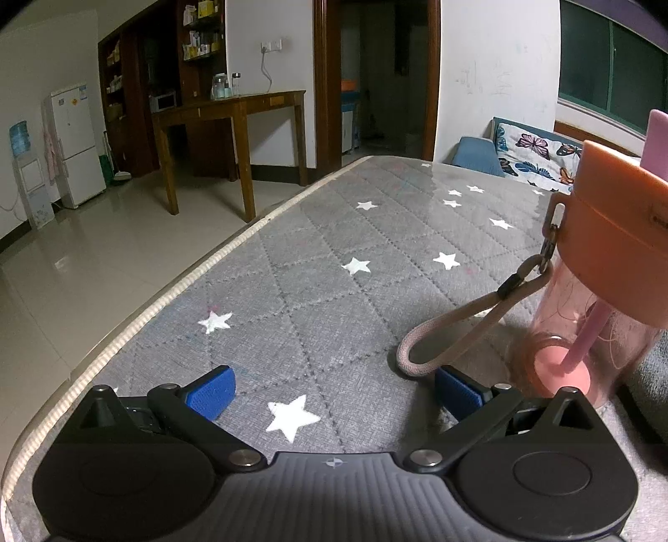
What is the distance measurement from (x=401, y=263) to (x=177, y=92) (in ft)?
13.199

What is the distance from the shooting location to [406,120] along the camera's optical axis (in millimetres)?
3256

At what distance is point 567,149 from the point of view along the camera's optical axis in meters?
1.181

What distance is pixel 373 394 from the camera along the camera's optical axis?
0.144 metres

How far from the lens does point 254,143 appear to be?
85.38 inches

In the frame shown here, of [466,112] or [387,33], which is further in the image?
[387,33]

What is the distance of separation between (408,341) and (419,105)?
11.949 ft

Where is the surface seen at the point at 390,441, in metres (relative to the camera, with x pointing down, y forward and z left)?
(0.063, 0.124, -0.023)

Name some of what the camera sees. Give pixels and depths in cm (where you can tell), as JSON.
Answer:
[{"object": "pink transparent bottle", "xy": [585, 333]}, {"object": "table", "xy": [334, 259], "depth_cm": 23.8}]

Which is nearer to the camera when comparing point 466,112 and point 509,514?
point 509,514

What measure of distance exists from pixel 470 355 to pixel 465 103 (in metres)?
1.887

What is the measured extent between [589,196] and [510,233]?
0.217m

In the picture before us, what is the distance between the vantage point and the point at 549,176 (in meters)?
1.249

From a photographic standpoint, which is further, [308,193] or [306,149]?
[306,149]

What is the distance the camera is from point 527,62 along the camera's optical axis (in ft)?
3.767

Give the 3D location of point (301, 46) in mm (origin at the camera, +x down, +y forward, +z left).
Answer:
(-1690, 1594, 247)

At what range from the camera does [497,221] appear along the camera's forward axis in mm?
306

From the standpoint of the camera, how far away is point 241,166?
59.35 inches
